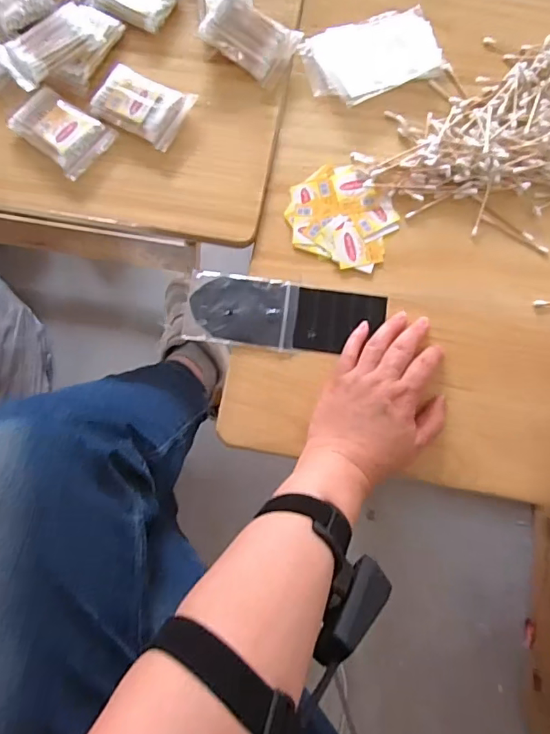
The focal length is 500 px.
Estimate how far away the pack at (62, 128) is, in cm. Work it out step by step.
Edges: (25, 100), (96, 160)
Physical size ≈ 8.9 cm
Size in pixels = √((96 - 25)² + (160 - 100)²) = 93 px
Depth = focal length × physical size / size in pixels = 500 × 8.9 / 93 = 47.8 cm
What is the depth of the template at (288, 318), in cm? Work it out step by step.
Edges: (188, 299), (383, 323)
Physical size ≈ 18.3 cm
Size in pixels = √((383 - 188)² + (323 - 299)²) = 196 px
Depth = focal length × physical size / size in pixels = 500 × 18.3 / 196 = 46.7 cm
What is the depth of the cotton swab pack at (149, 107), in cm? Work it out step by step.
Edges: (102, 83), (181, 126)
Physical size ≈ 8.8 cm
Size in pixels = √((181 - 102)² + (126 - 83)²) = 90 px
Depth = focal length × physical size / size in pixels = 500 × 8.8 / 90 = 48.9 cm
